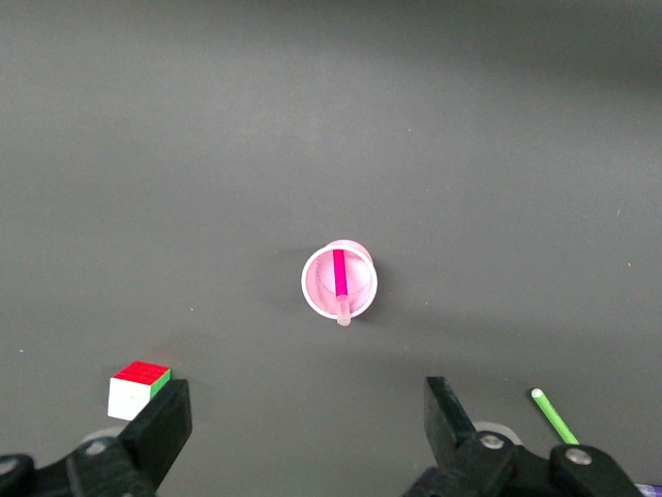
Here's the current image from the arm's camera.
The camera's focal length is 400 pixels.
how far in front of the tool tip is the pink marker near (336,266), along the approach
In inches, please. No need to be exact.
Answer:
around 14 inches
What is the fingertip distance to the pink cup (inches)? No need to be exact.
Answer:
around 15 inches
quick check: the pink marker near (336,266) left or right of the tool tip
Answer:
right
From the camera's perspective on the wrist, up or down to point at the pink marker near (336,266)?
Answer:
up
